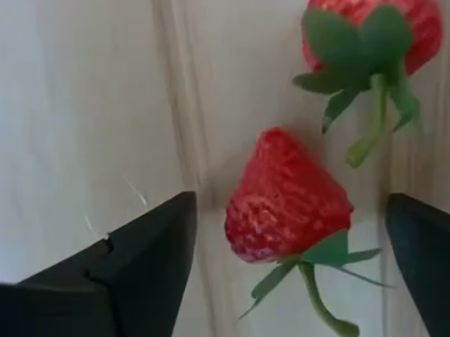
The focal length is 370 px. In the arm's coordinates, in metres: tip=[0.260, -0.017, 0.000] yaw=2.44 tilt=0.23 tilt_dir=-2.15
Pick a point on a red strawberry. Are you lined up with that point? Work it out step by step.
Red strawberry: at (284, 209)
Spot straight below the gripper: (293, 208)
Offset right in the image ≈ -0.003 m
Offset up in the image ≈ 0.007 m
Image right, in the arm's axes = (cos(yaw), sin(yaw)) = (cos(2.44), sin(2.44)) = (-0.764, 0.645)
Image up, in the arm's axes = (-sin(yaw), cos(yaw)) = (-0.645, -0.764)
Move = offset right · image right + offset up · image up = -0.003 · (-0.764, 0.645) + 0.007 · (-0.645, -0.764) = (-0.002, -0.007) m
Goal = tip + move = (0.260, -0.017) + (-0.002, -0.007) = (0.258, -0.024) m
Length of the move = √((-0.002)² + (-0.007)²) = 0.007 m
Lined up (within 0.02 m)? 0.007 < 0.02, so yes
